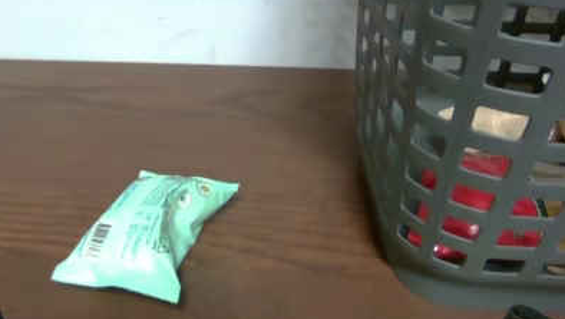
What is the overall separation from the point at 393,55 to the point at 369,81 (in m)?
0.087

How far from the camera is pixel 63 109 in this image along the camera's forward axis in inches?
19.36

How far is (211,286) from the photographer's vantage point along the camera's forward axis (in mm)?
309

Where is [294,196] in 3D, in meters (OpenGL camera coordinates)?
(0.009, -0.031, -0.397)

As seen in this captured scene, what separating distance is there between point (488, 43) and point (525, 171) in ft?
0.216

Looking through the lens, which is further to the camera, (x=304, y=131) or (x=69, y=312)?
(x=304, y=131)

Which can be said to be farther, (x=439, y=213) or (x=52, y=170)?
(x=52, y=170)

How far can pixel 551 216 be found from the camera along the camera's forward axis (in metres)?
0.256

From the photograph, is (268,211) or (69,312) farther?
(268,211)

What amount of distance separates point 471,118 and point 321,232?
0.561 feet

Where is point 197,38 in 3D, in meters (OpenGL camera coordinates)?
(-0.111, 0.155, -0.594)

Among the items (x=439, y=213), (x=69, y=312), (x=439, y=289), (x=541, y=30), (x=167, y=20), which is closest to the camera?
(x=439, y=213)

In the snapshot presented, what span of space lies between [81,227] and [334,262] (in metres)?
0.194

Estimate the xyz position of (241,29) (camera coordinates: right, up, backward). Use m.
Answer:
(-0.053, 0.163, -0.590)

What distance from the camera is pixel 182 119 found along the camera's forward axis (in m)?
0.491

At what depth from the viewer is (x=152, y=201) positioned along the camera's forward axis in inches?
12.11

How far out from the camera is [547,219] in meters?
0.244

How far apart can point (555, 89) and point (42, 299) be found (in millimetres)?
304

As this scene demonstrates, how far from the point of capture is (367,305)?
308 millimetres

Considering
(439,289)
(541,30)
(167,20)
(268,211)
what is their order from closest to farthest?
(439,289) → (268,211) → (541,30) → (167,20)

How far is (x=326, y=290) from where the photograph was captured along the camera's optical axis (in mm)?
315

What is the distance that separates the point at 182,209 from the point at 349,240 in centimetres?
12.7

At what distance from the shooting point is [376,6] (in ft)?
1.049
